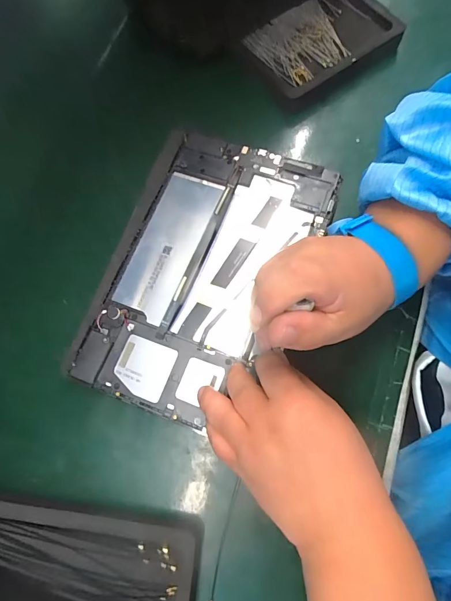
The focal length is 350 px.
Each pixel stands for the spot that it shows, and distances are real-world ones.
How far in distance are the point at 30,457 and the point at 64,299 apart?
0.418 ft

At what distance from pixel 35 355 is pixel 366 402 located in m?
0.273

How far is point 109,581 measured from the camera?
0.238 m

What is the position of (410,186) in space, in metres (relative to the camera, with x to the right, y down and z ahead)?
(0.117, -0.072, 0.223)

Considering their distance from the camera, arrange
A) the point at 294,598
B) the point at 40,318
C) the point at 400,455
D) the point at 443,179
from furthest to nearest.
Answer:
the point at 40,318 → the point at 400,455 → the point at 294,598 → the point at 443,179

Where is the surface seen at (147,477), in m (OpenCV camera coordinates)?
(-0.059, 0.133, 0.264)

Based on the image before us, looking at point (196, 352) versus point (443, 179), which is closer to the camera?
point (443, 179)

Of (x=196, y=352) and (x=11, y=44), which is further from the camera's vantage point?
(x=11, y=44)

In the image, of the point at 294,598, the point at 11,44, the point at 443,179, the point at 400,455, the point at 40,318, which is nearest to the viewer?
the point at 443,179

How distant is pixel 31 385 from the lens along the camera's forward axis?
28.8 centimetres

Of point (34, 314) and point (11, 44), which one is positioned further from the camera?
point (11, 44)

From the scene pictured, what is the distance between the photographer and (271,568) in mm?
241

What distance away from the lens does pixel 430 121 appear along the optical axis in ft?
0.730

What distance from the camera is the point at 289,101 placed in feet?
1.153

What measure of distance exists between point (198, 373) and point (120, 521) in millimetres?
114

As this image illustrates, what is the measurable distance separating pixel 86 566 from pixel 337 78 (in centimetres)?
46.7

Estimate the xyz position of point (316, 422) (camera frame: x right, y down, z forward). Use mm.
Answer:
(50, 66, 192)

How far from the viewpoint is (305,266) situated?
7.28 inches

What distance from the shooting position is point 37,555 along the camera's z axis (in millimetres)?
245

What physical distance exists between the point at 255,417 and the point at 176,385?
0.079 m

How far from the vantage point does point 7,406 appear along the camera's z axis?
28.5 cm

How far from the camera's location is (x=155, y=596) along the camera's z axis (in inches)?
9.12

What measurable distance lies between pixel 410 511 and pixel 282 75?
0.400m
